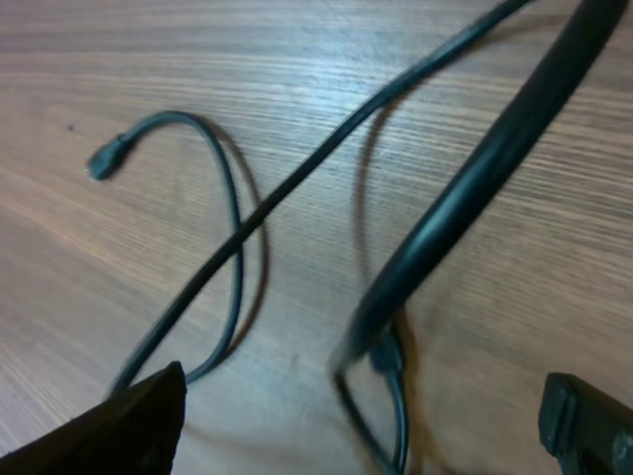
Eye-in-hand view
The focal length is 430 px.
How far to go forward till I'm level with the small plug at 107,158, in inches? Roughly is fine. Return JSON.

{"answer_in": 8}

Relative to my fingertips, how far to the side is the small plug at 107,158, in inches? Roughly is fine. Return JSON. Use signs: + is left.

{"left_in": 7}

